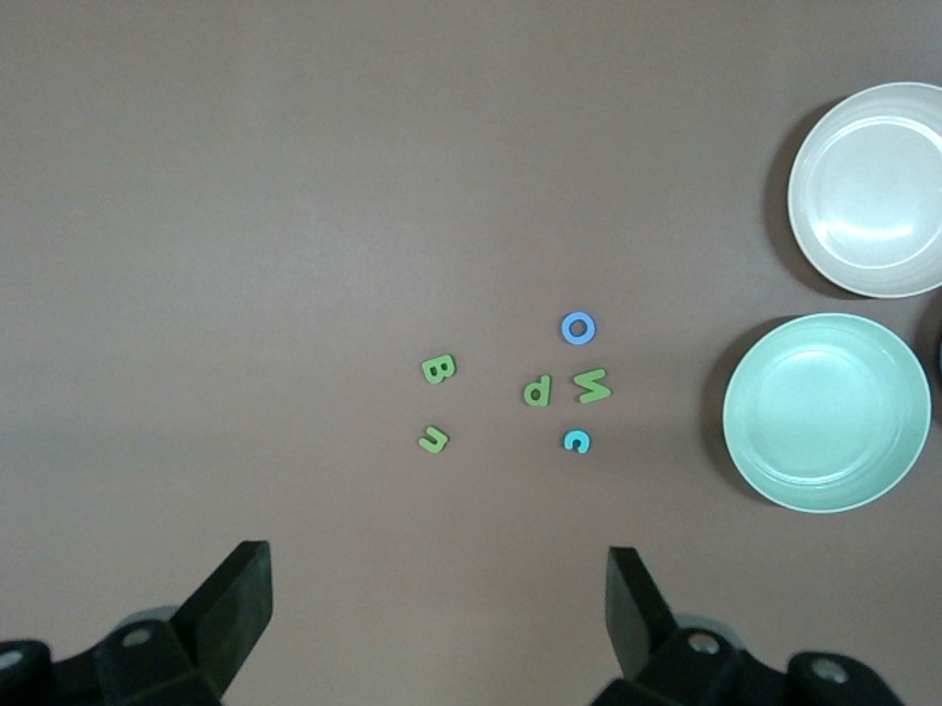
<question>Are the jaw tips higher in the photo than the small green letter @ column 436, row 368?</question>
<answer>No</answer>
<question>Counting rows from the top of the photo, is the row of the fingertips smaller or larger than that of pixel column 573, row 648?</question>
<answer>Smaller</answer>
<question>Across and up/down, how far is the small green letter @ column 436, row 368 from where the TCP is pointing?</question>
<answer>Left: 3.1 cm, then up: 1.6 cm</answer>
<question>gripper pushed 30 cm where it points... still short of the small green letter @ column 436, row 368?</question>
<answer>Yes</answer>
